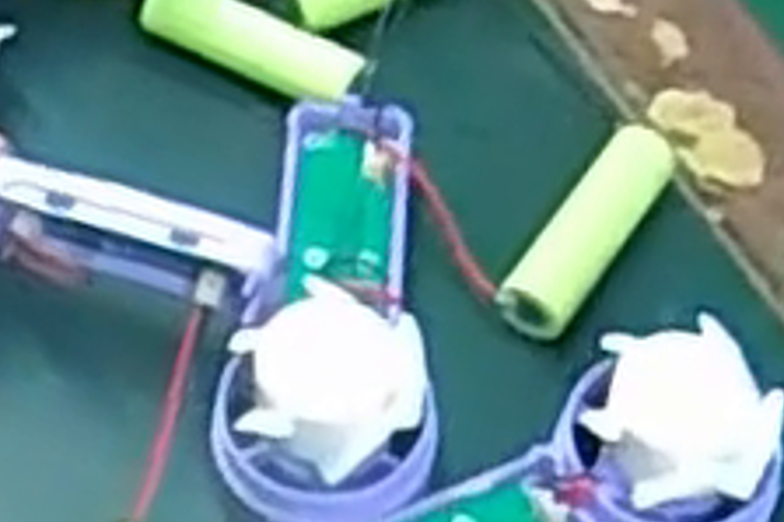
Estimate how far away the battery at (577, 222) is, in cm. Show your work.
Opposite edges: (659, 132), (517, 330)
True size: about 4.8 cm
Size in pixels = sqrt((659 - 517)^2 + (330 - 132)^2) = 244 px
Focal length: about 2150 px
Distance = focal length * true size / size in pixels = 2150 * 4.8 / 244 = 42.3 cm
